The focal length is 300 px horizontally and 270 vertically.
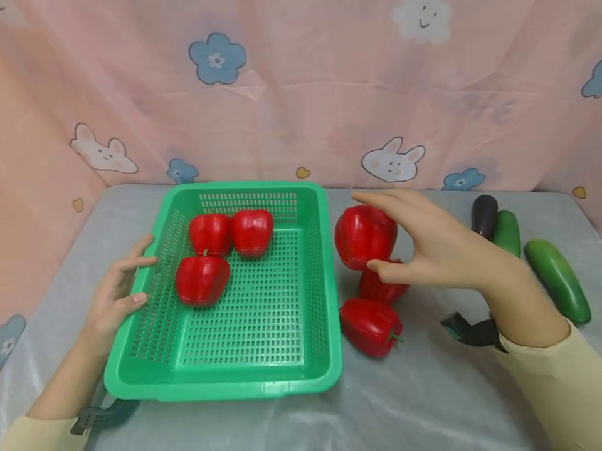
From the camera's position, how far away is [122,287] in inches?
16.83

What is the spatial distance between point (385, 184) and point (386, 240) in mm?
330

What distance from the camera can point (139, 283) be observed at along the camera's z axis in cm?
41.6

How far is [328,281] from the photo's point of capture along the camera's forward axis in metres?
0.41

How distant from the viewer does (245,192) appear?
1.795 ft

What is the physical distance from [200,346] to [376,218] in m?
0.33

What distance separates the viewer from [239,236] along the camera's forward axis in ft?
1.66

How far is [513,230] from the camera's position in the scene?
54.5 centimetres

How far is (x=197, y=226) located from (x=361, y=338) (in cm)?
31.8

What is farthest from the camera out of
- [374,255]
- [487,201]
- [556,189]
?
[556,189]

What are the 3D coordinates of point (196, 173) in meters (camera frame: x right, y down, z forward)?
(-0.221, -0.123, 0.649)

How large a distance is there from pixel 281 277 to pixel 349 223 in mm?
204

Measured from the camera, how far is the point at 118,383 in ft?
1.10

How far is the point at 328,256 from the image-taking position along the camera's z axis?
0.43 meters

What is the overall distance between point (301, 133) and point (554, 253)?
0.50 m

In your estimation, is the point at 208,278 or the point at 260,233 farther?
the point at 260,233

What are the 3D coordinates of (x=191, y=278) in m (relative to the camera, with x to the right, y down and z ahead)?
(-0.162, 0.087, 0.451)

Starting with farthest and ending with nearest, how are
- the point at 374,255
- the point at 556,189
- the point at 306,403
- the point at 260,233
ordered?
the point at 556,189 > the point at 260,233 > the point at 306,403 > the point at 374,255

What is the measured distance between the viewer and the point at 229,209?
550mm

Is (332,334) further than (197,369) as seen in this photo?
No

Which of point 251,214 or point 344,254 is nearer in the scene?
point 344,254

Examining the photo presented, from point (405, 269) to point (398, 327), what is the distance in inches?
6.66

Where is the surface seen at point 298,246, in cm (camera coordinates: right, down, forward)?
(-0.4, 4.3, 56.1)
